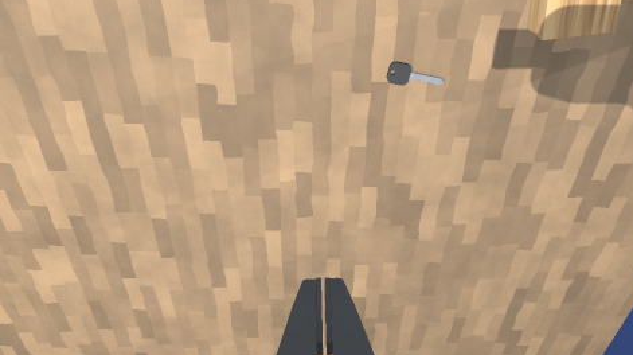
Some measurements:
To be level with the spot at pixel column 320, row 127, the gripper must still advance 28.7cm.
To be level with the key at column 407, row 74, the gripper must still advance 28.2cm.
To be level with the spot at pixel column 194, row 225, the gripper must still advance 29.0cm.
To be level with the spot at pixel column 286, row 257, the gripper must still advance 28.9cm.
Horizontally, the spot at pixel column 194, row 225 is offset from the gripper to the left.
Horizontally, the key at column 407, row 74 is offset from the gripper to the right.
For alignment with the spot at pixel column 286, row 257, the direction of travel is left.
